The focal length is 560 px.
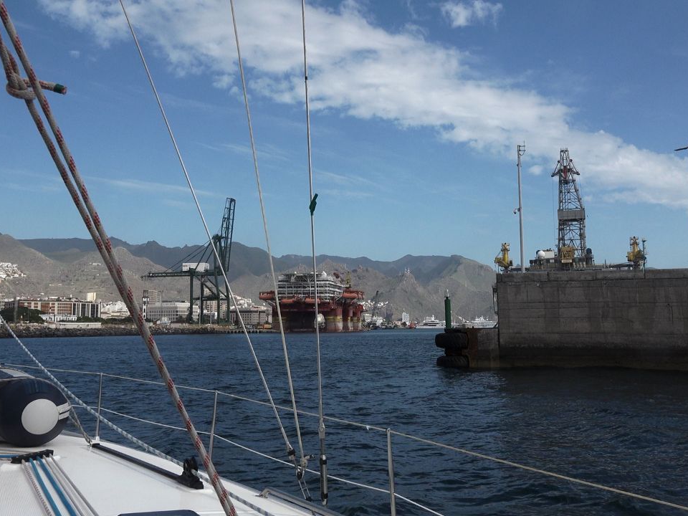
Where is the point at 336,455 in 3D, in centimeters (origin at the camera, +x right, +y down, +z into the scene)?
(-13, 368, 1056)

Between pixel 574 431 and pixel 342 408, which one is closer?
pixel 574 431

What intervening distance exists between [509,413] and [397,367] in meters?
16.9

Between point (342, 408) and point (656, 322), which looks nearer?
point (342, 408)

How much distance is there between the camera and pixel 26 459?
17.5ft

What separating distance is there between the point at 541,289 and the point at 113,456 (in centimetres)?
2160

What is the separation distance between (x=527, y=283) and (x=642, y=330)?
508 centimetres

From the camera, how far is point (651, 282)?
23.0m

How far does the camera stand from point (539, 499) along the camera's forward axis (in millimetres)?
7855

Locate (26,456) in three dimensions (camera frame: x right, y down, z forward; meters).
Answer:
(-2.87, 1.80, 5.37)

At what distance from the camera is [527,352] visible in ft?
79.5

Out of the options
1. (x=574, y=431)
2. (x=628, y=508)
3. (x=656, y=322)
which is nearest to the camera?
(x=628, y=508)

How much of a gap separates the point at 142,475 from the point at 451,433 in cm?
894

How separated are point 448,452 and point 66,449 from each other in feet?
22.7

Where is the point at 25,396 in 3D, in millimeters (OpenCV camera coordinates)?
(-3123, 1364, 5812)

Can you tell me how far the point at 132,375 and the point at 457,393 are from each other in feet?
57.6

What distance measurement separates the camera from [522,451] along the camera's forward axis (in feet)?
35.0

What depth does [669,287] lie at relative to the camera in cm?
2272

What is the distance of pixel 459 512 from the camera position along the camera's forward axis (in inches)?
293

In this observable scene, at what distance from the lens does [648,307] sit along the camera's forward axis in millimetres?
22892

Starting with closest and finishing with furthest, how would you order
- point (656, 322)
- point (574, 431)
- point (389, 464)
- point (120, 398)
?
point (389, 464) → point (574, 431) → point (120, 398) → point (656, 322)

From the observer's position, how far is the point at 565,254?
53327mm
